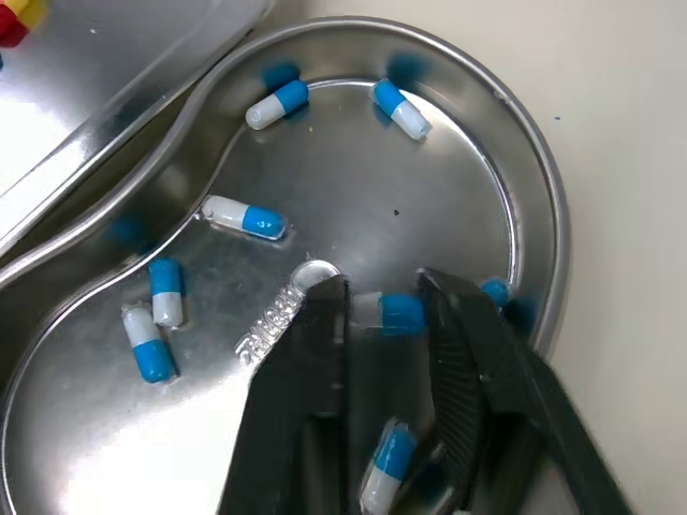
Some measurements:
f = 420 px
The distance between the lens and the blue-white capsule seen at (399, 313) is 10.0 cm.
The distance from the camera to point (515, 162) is 11.4 cm.
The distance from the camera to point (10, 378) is 10.8 cm.
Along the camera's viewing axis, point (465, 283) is 9.0 cm out.
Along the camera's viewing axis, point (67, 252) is 10.3 cm out.
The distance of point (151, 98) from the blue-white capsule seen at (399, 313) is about 8.5 cm.
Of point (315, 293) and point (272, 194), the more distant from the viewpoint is point (272, 194).
